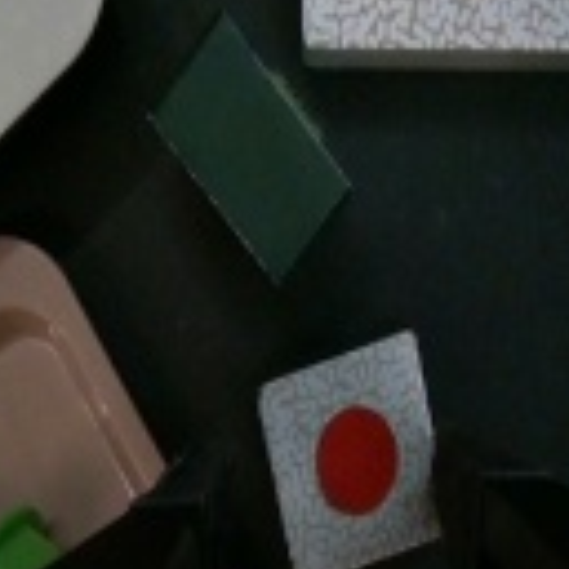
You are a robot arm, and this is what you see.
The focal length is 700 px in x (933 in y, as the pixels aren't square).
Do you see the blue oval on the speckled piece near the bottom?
The oval on that speckled piece is red, not blue.
The surface at 366,317 — depth?
16.6 cm
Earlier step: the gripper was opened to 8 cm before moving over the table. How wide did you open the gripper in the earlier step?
8 cm
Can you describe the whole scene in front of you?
I see a dark surface with a flat dark green piece and a pale speckled piece that has a red oval on it. A pinkish tray or plate with something bright green in it is at the left, and another speckled white piece is at the top right. Part of a pale object shows in the top left corner.
Which of these is closer to the viewer: the dark green square located at 255,144 or the pinkish plate located at 42,442?
The dark green square
Along the viewing direction, how far away is the surface at 277,255?
13.1 cm
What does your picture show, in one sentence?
It shows a dark green flat piece, two speckled white pieces, one with a red oval, and a pinkish tray or plate on a dark surface.
Along the viewing direction, how far away is the surface at 126,197?
16.6 cm
